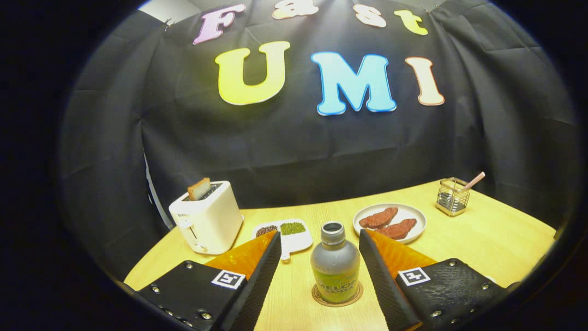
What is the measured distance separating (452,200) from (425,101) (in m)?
0.518

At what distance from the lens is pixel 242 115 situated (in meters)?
0.607

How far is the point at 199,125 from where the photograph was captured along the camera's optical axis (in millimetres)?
612

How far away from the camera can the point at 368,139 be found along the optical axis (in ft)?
2.040

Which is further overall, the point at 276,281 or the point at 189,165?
the point at 189,165

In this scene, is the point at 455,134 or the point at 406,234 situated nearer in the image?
the point at 406,234

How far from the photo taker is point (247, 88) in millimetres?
587

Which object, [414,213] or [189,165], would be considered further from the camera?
[189,165]

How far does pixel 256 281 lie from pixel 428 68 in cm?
100.0

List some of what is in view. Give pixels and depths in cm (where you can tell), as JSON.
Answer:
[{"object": "wooden table", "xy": [490, 243]}, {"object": "toaster", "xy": [207, 217], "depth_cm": 32.6}, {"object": "open-necked bottle", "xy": [335, 265], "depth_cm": 13.7}, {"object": "round coaster", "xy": [338, 304]}, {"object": "small dish", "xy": [289, 240], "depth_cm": 39.7}]

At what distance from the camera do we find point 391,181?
2.153ft

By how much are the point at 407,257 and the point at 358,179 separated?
0.600 m

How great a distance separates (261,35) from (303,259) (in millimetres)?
887

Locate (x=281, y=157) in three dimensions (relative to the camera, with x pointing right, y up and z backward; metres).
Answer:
(-0.044, 0.034, -0.636)

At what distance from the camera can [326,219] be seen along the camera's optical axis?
1.605ft

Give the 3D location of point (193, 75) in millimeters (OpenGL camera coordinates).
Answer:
(-439, 418, -571)

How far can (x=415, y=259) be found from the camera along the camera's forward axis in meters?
0.076

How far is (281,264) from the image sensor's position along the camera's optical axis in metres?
0.326
